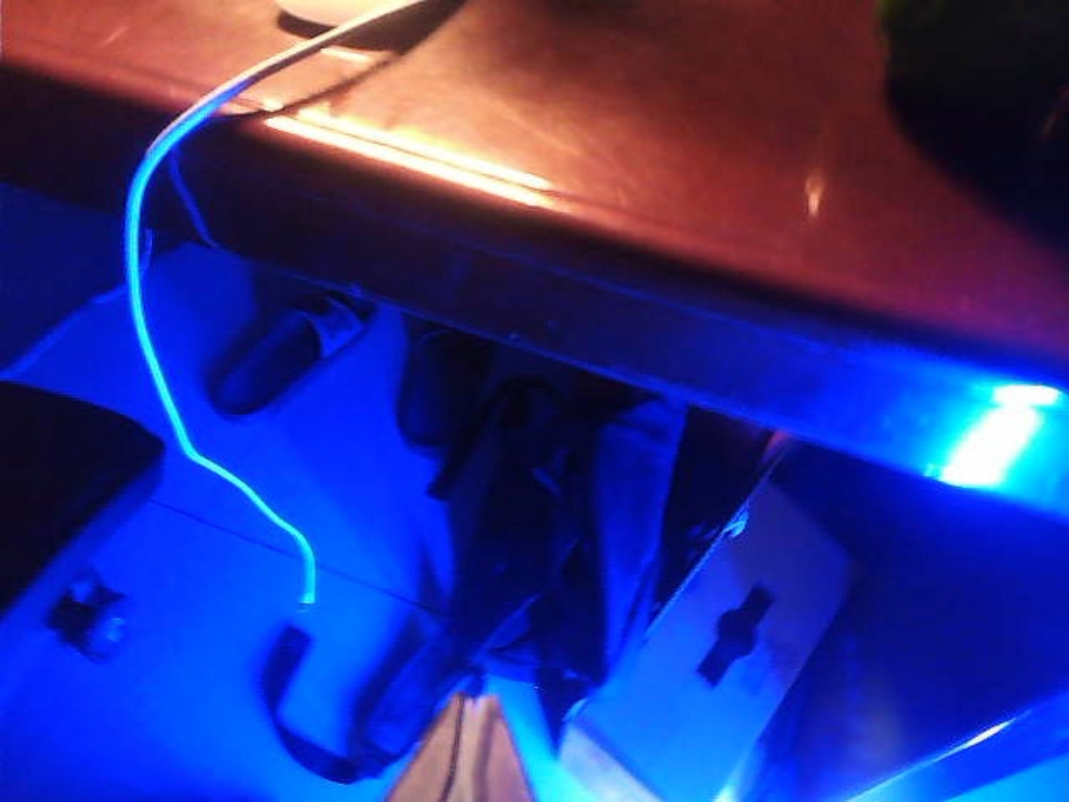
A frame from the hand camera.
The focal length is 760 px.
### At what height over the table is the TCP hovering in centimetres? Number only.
5.3

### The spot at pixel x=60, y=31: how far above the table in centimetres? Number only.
0.0

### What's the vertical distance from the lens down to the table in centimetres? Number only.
15.3

